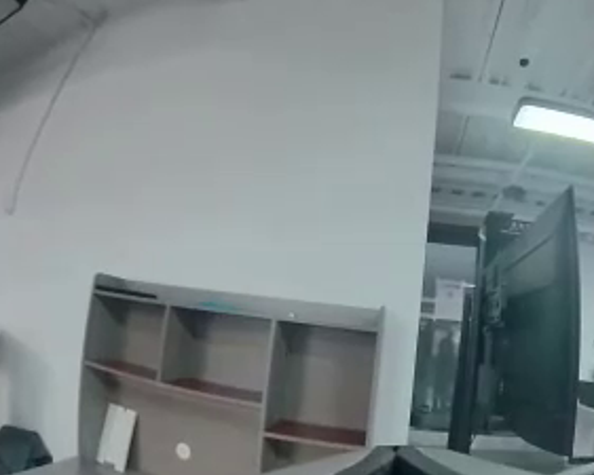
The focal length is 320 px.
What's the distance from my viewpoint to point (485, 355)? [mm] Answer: 1046 millimeters
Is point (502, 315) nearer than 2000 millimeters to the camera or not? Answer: yes
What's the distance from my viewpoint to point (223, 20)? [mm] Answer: 1461 millimeters
